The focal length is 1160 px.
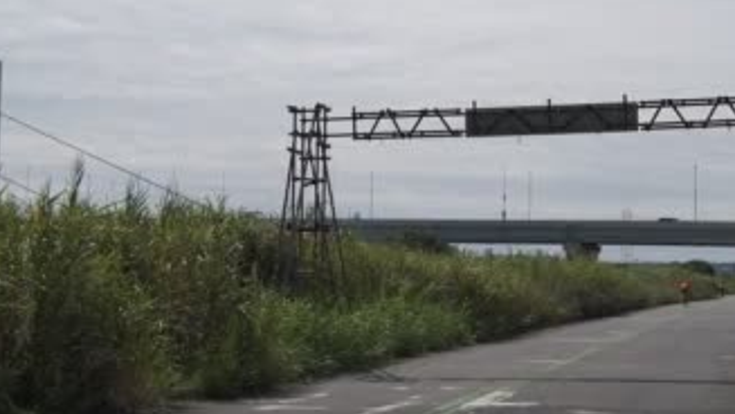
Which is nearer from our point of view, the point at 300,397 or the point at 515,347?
the point at 300,397

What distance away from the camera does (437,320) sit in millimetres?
27488

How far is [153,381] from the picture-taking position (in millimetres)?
14760

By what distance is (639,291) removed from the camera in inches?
2541

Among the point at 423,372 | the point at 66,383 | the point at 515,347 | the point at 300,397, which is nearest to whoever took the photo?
the point at 66,383

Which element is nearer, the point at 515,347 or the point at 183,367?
the point at 183,367

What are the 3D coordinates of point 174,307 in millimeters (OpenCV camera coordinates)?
(-2786, 1446, 17301)

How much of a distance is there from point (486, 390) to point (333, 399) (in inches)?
87.6

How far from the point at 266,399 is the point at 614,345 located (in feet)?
44.6

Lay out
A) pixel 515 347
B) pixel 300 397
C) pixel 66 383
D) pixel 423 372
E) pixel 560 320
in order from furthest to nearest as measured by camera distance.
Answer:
pixel 560 320 > pixel 515 347 > pixel 423 372 > pixel 300 397 > pixel 66 383

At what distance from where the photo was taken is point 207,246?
60.4 feet

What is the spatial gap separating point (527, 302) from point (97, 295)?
2499 centimetres

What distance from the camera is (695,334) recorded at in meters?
32.8

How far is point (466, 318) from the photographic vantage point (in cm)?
3011

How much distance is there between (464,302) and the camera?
31742 millimetres

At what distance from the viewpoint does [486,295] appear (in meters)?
33.4

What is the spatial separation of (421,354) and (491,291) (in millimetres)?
9117

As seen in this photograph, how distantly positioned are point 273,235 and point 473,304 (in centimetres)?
781

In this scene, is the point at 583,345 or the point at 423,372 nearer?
the point at 423,372

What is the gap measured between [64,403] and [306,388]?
5276 mm

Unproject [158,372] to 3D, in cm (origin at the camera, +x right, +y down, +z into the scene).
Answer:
(-263, 209, 1518)

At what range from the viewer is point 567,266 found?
163ft

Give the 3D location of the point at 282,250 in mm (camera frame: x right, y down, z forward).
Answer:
(-1831, 945, 25546)
